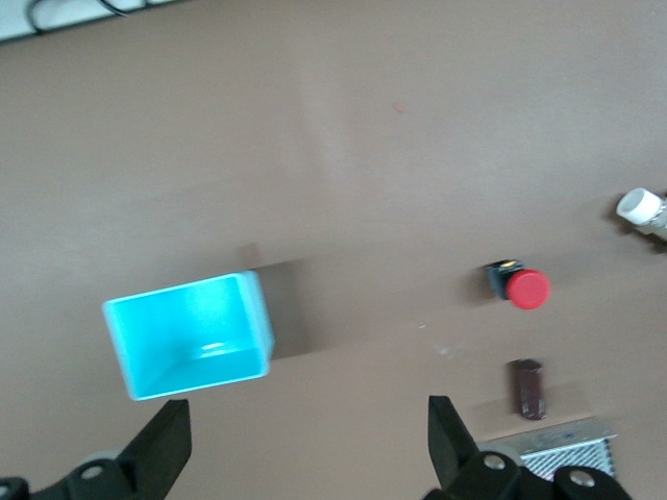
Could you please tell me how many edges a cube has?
A cube has 12 edges.
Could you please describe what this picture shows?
Seen from above, a plain surface holds an open blue container, a small dark item with a round red top, a dark cylinder, part of a white-capped bottle and a textured metal item, with black gripper fingers at the bottom edge.
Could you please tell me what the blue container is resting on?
A plain greyish-beige surface
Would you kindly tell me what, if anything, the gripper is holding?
The gripper does not appear to be holding anything.
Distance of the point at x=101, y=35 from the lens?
43.6 cm
